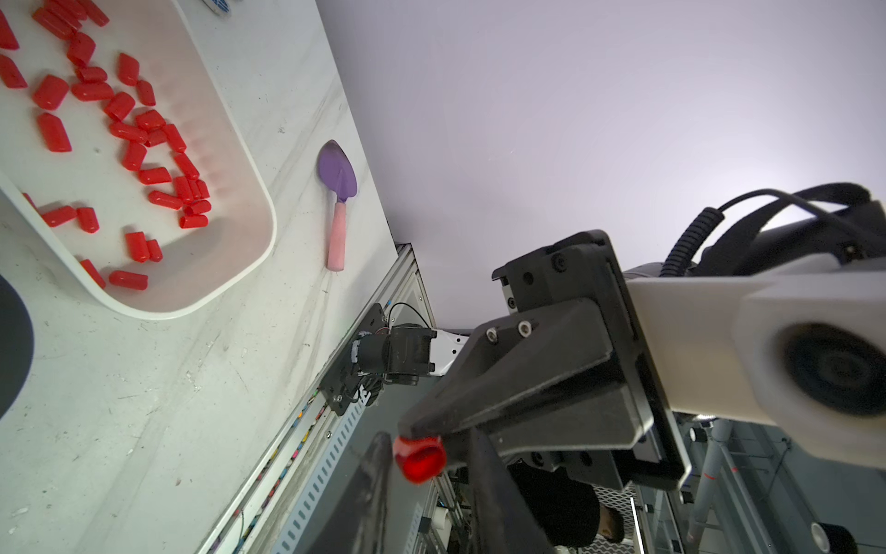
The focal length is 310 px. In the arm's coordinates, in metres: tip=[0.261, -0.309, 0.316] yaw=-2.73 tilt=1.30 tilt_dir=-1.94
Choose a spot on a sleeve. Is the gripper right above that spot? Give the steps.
Sleeve: at (421, 459)
Where the gripper would land: (436, 449)
Gap right in the picture ≈ -0.004 m
Gap up in the picture ≈ -0.002 m
Picture right, in the arm's axes = (cos(yaw), sin(yaw)) = (cos(-2.73), sin(-2.73)) = (-0.916, -0.400)
Picture up, in the arm's axes = (-sin(yaw), cos(yaw)) = (0.400, -0.916)
Move = gap right × picture right + gap up × picture up = -0.004 × (-0.916, -0.400) + (-0.002) × (0.400, -0.916) = (0.003, 0.003) m
Goal = tip + move = (0.261, -0.309) + (0.003, 0.003) = (0.264, -0.306) m
Distance to move = √(0.003² + 0.003²) = 0.004 m
Lined up (within 0.02 m)? 0.004 < 0.02, so yes
